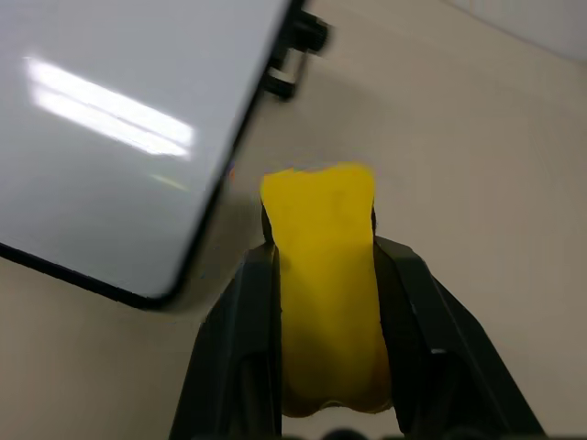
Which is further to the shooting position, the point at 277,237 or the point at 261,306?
the point at 277,237

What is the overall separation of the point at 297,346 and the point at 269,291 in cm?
1.9

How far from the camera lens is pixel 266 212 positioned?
0.324 feet

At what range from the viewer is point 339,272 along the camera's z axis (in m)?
0.091

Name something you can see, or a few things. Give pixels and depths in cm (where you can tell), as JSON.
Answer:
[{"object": "whiteboard", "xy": [110, 137]}, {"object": "eraser", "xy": [326, 303], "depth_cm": 8.7}]

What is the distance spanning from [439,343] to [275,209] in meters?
0.053

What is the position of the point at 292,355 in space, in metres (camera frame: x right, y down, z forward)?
(0.001, 0.030, 0.081)

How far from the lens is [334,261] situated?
0.302 ft

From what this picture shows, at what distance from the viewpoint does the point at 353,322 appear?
8.5 cm

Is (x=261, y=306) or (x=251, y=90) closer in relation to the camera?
(x=261, y=306)

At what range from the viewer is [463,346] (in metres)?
0.063

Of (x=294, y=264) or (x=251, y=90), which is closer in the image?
(x=294, y=264)

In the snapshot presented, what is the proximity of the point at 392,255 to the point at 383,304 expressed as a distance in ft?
0.039

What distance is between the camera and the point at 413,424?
0.224 ft

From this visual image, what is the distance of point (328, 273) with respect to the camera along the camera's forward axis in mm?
90

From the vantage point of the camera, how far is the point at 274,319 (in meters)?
0.070

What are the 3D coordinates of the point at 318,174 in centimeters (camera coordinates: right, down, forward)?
(0.9, -1.3, 10.6)
